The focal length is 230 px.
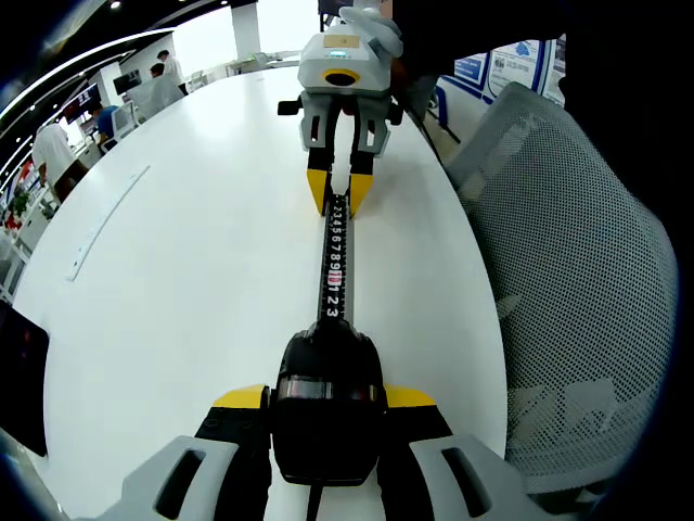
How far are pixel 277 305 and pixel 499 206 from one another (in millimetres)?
282

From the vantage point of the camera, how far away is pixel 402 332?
17.5 cm

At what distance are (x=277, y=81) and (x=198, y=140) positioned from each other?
645mm

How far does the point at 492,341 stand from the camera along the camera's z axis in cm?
16.8

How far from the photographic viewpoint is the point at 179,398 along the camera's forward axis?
5.47 inches

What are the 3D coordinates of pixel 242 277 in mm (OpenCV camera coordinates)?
(-85, 2, 202)

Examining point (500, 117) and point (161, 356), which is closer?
point (161, 356)

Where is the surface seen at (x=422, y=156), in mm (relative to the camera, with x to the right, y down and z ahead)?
(145, -194, 325)

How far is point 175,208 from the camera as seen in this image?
25.9cm

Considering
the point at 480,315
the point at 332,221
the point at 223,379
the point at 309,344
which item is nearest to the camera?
the point at 309,344

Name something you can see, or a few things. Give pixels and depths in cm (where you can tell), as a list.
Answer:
- grey mesh chair [564, 315]
- black tape measure case [328, 407]: 7.1 cm

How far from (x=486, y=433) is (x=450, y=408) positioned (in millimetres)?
47

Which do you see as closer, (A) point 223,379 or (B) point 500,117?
(A) point 223,379

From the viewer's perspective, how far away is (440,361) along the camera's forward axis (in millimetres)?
162

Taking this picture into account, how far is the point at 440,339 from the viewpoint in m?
0.171

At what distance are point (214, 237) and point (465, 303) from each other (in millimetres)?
267

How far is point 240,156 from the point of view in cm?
32.4

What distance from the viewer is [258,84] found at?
29.10 inches
